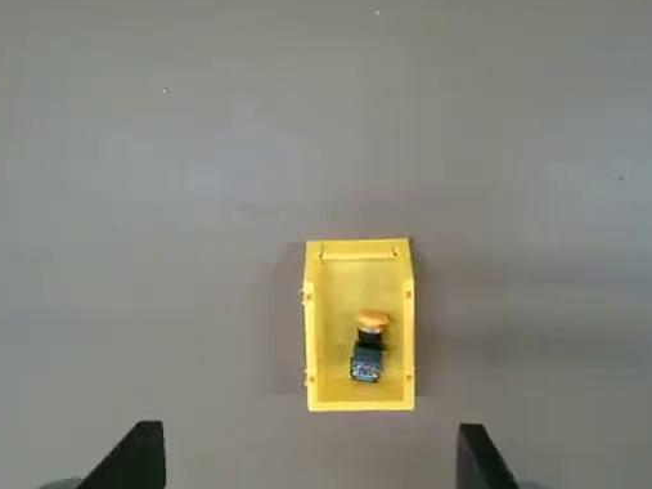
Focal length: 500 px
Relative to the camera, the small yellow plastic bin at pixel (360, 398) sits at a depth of 54.6 cm.
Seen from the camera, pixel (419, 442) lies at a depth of 60.5 cm.
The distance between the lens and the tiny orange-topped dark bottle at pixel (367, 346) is 57.6 cm.
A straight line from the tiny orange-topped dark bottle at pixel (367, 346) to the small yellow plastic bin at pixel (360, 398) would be 6.1 cm long.
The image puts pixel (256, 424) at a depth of 61.5 cm.
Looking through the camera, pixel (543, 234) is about 58.0 cm away.
